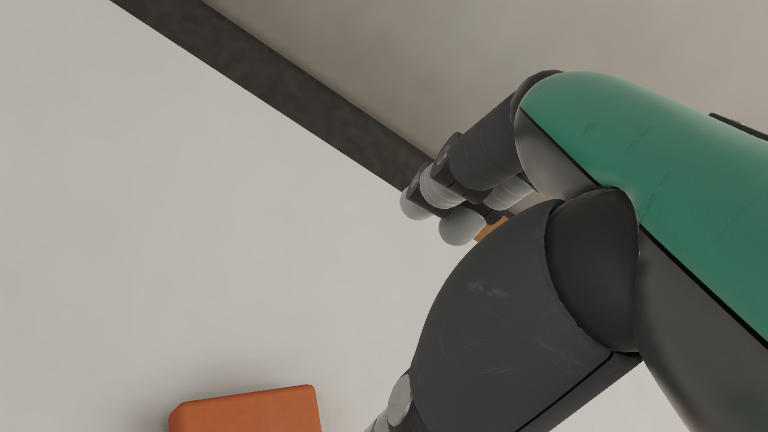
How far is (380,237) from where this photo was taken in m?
0.548

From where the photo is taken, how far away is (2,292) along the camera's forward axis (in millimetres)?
362

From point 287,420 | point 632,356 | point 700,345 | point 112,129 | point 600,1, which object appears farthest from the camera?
point 600,1

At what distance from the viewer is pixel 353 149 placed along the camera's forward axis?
167.8cm

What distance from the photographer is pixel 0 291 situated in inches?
14.24

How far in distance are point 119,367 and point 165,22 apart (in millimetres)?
1423

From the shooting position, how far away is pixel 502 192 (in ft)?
0.767

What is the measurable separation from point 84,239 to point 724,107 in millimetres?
1541

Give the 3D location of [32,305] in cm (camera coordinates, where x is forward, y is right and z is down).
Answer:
(36.7, -24.4, 6.2)

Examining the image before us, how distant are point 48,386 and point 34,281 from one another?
7.5 cm

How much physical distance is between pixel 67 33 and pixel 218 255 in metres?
0.248

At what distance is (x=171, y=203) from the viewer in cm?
45.3

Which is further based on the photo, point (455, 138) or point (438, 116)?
point (438, 116)

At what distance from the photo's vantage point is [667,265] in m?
0.079

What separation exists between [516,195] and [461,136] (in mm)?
54

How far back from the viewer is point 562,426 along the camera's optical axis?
549 mm

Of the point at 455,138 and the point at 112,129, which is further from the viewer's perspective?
the point at 112,129

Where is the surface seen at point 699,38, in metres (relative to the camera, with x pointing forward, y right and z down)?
(1.297, 0.774, -0.435)

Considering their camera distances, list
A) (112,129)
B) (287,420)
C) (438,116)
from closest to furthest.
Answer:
1. (287,420)
2. (112,129)
3. (438,116)

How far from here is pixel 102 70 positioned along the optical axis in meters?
0.480

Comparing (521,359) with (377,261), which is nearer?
(521,359)

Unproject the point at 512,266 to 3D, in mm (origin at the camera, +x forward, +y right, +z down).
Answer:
(98, 24, 9)

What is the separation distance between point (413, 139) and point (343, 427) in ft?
4.746
